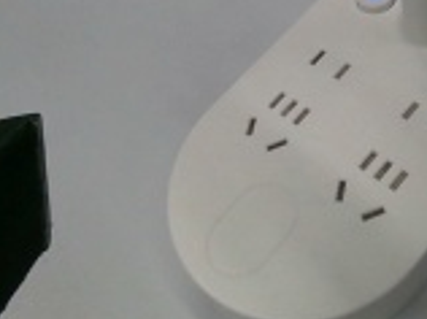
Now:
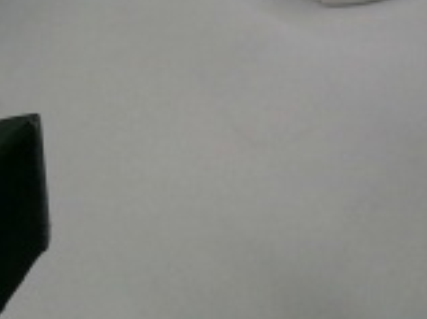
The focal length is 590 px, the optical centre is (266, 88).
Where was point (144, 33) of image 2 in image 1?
[65, 308]
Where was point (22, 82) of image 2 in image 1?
out of view
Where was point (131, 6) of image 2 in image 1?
[55, 256]
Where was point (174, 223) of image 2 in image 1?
out of view
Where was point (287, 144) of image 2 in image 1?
out of view
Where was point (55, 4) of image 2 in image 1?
out of view
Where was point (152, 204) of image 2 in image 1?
out of view
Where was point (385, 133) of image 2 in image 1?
out of view
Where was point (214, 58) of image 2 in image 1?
out of view
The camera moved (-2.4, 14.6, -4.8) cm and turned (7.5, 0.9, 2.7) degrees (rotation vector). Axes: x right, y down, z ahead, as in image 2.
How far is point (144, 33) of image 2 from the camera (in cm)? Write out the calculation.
In image 1: (65, 308)
Lens distortion: small
With the camera's turn undone = (65, 308) rotated by (-7.5, -0.9, -2.7) degrees = (55, 413)
Shift in y = 413 - 33 = 380 px
Pixels from centre = 413 - 88 = 325 px
Depth = (focal length · move down - pixels from centre · move ahead) / shift = (590 · 14.6 - 325 · (-4.8)) / 380 = (8614 - (-1560)) / 380 = 10174 / 380 = 26.8 cm
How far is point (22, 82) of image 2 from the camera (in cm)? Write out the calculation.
In image 1: out of view, so can't triangulate
Depth by eye ≈ 27.1 cm
